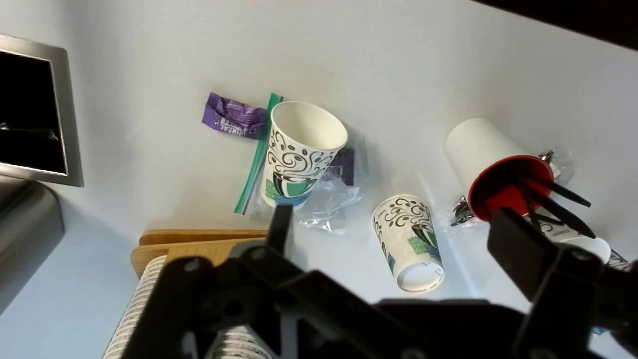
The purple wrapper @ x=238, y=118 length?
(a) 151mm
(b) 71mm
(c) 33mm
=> (b) 71mm
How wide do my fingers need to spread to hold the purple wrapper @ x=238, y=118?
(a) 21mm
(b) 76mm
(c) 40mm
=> (c) 40mm
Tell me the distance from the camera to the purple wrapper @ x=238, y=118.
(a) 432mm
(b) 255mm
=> (a) 432mm
